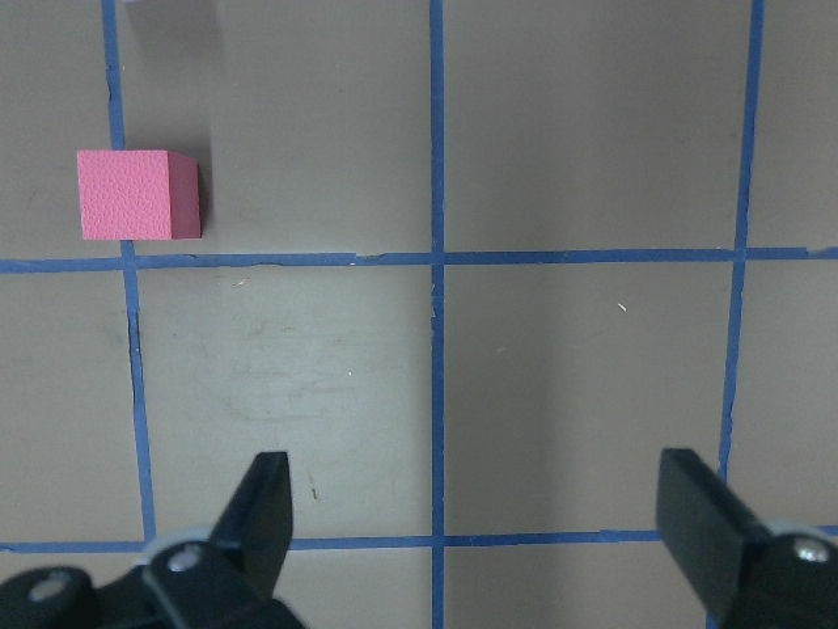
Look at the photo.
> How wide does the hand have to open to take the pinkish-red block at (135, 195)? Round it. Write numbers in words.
three inches
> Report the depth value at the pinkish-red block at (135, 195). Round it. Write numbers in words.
sixteen inches
